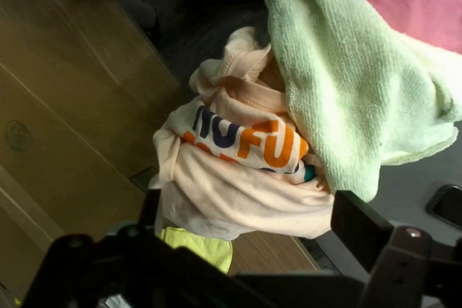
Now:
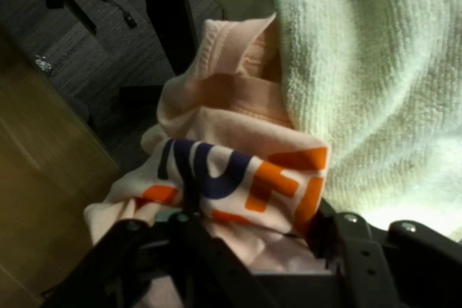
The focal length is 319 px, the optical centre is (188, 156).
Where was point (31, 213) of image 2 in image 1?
[118, 122]
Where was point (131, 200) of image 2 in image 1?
[178, 137]
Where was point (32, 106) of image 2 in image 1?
[110, 30]
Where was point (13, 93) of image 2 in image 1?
[94, 18]
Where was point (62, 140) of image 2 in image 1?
[135, 60]
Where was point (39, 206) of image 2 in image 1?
[122, 116]
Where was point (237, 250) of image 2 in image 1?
[225, 170]
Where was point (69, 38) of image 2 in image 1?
out of view
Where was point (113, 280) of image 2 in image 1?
on the gripper
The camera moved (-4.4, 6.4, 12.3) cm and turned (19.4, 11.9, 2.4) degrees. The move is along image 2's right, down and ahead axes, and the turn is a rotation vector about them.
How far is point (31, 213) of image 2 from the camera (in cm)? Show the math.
Match in image 1: (118, 122)
Lens distortion: small
With the camera's turn undone = (118, 122) rotated by (-19.4, -11.9, -2.4) degrees = (42, 238)
Parallax in y = 238 - 213 = 25 px
Pixels from centre = 238 - 156 = 82 px
Depth = (focal length * move down - pixels from centre * move ahead) / parallax = (319 * 6.4 - 82 * 12.3) / 25 = (2041.6 - 1008.6) / 25 = 1033 / 25 = 41.3 cm
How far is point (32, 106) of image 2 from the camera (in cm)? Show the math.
Match in image 1: (110, 30)
Lens distortion: small
With the camera's turn undone = (110, 30) rotated by (-19.4, -11.9, -2.4) degrees = (40, 144)
Parallax in y = 144 - 106 = 38 px
Pixels from centre = 144 - 156 = -12 px
Depth = (focal length * move down - pixels from centre * move ahead) / parallax = (319 * 6.4 - (-12) * 12.3) / 38 = (2041.6 - (-147.6)) / 38 = 2189.2 / 38 = 57.6 cm
